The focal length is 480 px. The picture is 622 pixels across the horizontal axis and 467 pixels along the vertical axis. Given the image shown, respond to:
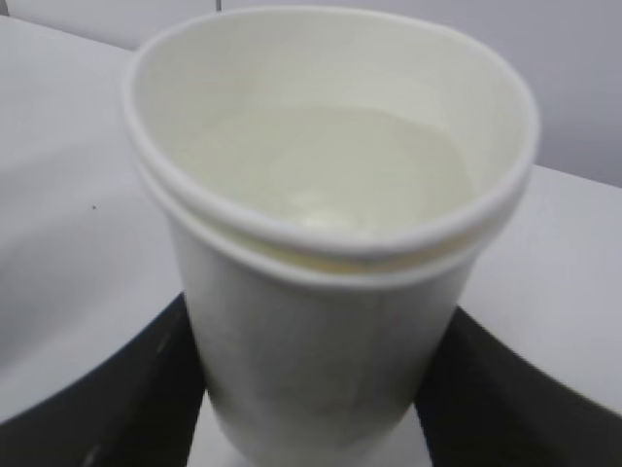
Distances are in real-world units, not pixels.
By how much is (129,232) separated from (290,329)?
0.701 ft

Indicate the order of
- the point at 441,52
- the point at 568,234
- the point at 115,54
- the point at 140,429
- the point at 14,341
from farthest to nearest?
the point at 115,54
the point at 568,234
the point at 14,341
the point at 441,52
the point at 140,429

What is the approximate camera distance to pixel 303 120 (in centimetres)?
10.6

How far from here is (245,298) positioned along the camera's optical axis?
6.7cm

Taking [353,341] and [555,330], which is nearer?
[353,341]

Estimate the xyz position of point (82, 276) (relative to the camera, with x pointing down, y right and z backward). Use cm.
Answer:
(2.9, -11.0, -22.8)

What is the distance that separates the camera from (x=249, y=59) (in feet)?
0.32

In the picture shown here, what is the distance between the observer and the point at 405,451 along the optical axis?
0.16 meters

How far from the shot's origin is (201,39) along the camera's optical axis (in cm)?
9.0

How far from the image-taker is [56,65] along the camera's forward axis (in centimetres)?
52.0

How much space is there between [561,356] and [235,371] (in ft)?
0.51

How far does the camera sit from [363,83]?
0.333 ft

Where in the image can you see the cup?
[330,243]

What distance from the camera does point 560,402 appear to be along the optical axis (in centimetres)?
7.1

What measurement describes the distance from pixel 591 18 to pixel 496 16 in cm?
5.9

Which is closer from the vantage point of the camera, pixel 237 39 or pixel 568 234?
pixel 237 39

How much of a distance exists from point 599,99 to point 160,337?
33.7cm

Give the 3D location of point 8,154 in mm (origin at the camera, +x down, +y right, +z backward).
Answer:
(-43, -214, -337)
